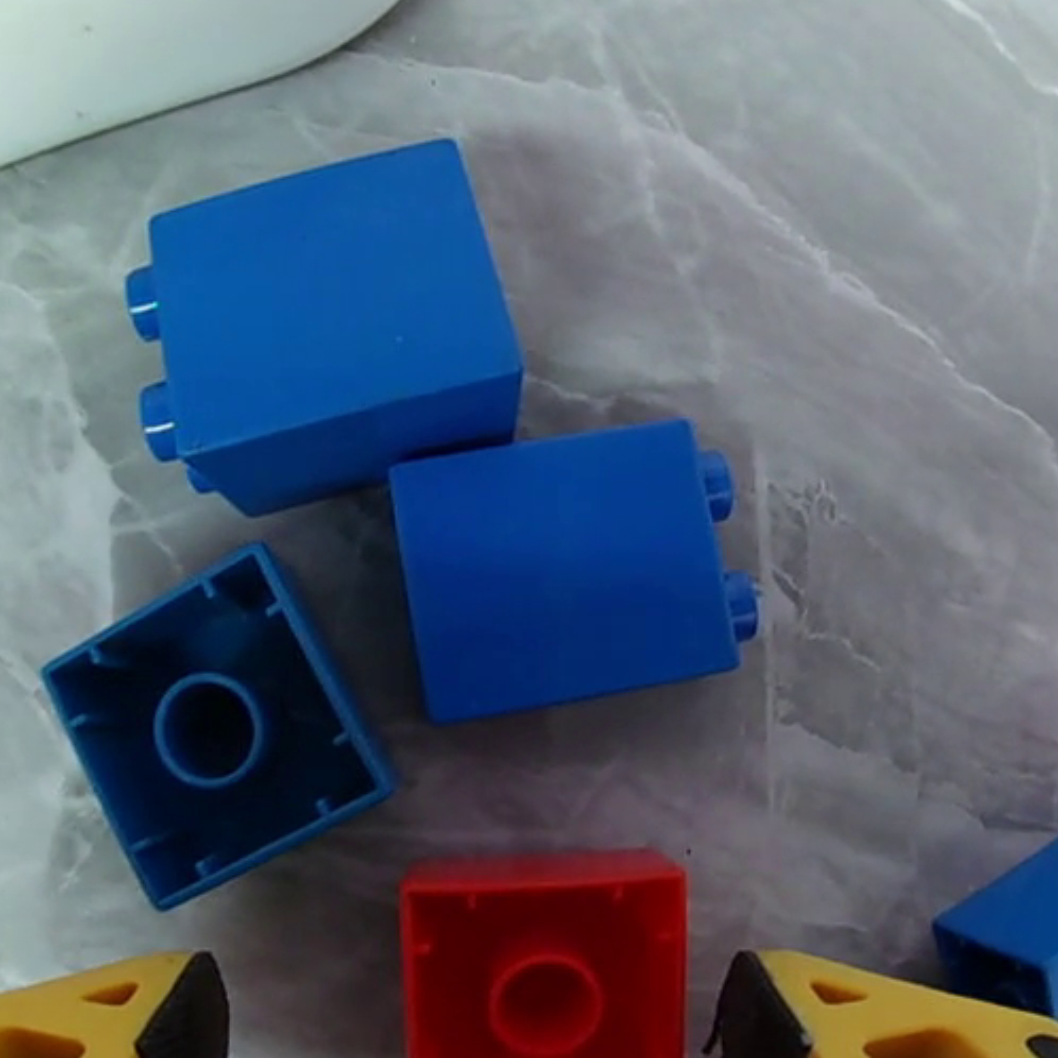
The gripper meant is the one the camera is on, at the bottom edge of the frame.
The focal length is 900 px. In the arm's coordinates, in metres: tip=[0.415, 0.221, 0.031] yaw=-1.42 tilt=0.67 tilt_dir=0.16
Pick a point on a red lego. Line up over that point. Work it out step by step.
Red lego: pixel (544, 963)
Spot straight below the gripper: (483, 993)
Gap right in the picture: about 0.007 m
Gap up in the picture: about 0.003 m
Picture right, in the arm's axes = (cos(yaw), sin(yaw)) = (cos(-1.42), sin(-1.42)) = (0.150, -0.989)
Picture up, in the arm's axes = (-sin(yaw), cos(yaw)) = (0.989, 0.150)
Move = gap right * picture right + gap up * picture up = 0.007 * (0.150, -0.989) + 0.003 * (0.989, 0.150) = (0.004, -0.006) m
Target = tip + move = (0.415, 0.221) + (0.004, -0.006) = (0.419, 0.215) m
Length of the move = sqrt(0.004^2 + (-0.006)^2) = 0.007 m
Lined up before moving (within 0.02 m)? 0.007 < 0.02, so yes
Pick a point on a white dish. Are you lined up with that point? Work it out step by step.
White dish: pixel (13, 30)
Spot straight below the gripper: (483, 993)
Gap right in the picture: about -0.062 m
Gap up in the picture: about 0.118 m
Picture right, in the arm's axes = (cos(yaw), sin(yaw)) = (cos(-1.42), sin(-1.42)) = (0.150, -0.989)
Picture up, in the arm's axes = (-sin(yaw), cos(yaw)) = (0.989, 0.150)
Move = gap right * picture right + gap up * picture up = -0.062 * (0.150, -0.989) + 0.118 * (0.989, 0.150) = (0.107, 0.079) m
Target = tip + move = (0.415, 0.221) + (0.107, 0.079) = (0.522, 0.300) m
Length of the move = sqrt(0.107^2 + 0.079^2) = 0.133 m
Lined up (within 0.02 m)? 0.133 >= 0.02, so no
